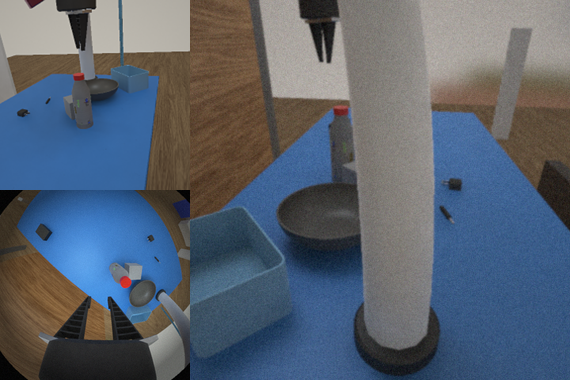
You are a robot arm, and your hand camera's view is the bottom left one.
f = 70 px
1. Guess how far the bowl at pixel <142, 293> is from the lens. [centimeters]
Approximately 37.0 cm.
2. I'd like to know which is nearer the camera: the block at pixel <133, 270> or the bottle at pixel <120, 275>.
The bottle.
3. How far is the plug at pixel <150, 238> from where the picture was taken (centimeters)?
Approximately 22.4 cm.
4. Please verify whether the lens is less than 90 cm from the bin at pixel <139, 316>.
Yes.
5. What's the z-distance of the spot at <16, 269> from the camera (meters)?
Approximately 0.374 m.
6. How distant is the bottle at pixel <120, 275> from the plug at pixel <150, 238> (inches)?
Approximately 10.1 in.
